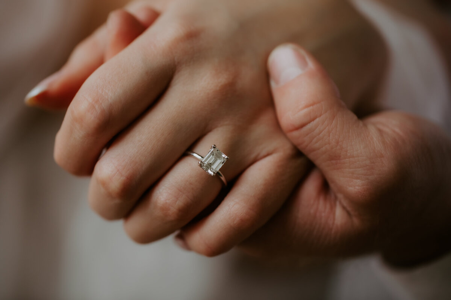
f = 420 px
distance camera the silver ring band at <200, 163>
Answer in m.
0.153 meters.
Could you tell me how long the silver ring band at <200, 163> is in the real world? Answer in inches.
I'd say 0.7 inches.
